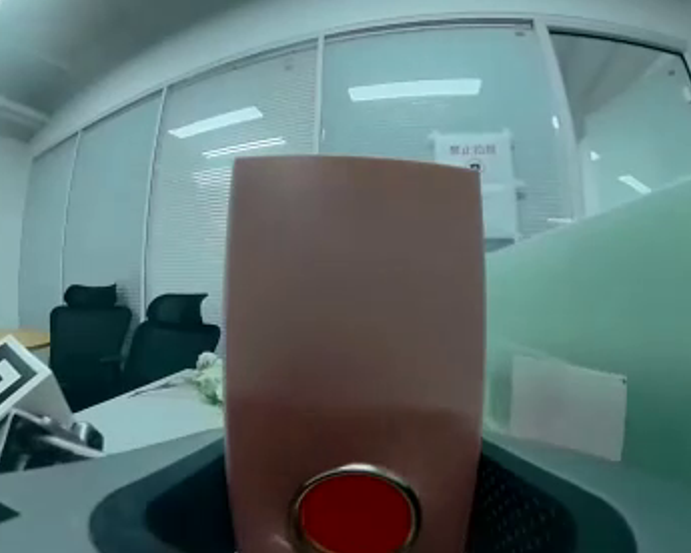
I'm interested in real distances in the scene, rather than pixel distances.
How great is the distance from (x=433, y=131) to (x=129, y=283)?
1.929 metres

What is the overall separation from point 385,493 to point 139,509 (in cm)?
6.3

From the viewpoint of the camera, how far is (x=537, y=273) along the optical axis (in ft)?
0.480

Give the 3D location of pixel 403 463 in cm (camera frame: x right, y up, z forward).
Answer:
(1.7, -5.4, 7.8)

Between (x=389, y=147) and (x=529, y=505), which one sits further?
(x=389, y=147)

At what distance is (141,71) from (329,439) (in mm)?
2835

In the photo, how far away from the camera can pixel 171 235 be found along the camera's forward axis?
1594 millimetres

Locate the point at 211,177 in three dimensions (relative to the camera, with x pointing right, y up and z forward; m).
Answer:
(-0.727, 0.540, 1.531)

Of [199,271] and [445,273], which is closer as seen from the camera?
[445,273]

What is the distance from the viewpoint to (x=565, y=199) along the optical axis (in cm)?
108.0

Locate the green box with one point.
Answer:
[655, 335]

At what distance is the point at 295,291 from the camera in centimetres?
8.2

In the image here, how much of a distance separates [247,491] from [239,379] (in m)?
0.035

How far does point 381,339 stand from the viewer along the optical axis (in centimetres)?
8.1

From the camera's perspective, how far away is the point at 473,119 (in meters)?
1.190

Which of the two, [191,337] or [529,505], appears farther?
[191,337]

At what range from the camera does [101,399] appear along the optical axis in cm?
112.5

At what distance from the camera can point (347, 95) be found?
1.346 metres
